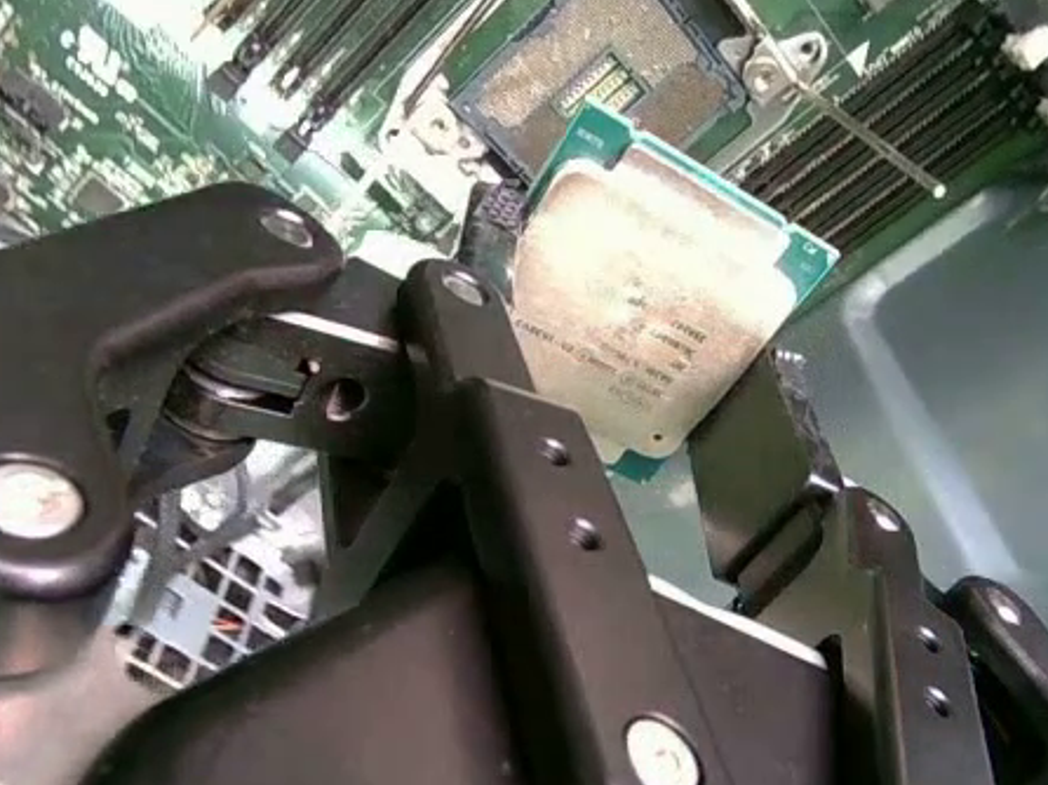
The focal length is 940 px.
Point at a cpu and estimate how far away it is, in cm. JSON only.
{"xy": [649, 302], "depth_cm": 14.6}
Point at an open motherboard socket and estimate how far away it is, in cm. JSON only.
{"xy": [605, 55], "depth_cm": 23.3}
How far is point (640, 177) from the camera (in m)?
0.14
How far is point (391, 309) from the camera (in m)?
0.12
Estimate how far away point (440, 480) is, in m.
0.09
